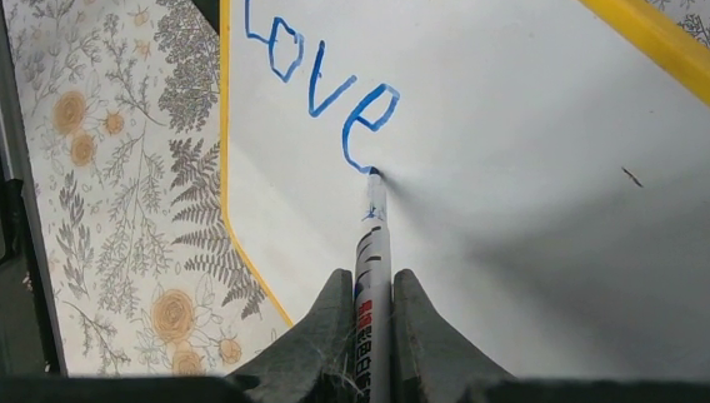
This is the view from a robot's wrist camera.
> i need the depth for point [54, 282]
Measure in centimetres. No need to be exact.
Roughly 46 cm.
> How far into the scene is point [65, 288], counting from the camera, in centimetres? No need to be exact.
Roughly 46 cm.
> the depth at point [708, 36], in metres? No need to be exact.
Roughly 0.30 m.
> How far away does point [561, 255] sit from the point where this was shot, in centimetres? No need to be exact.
Roughly 13 cm.
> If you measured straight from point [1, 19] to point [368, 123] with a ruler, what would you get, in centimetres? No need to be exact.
Roughly 56 cm.
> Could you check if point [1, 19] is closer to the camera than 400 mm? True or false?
False.
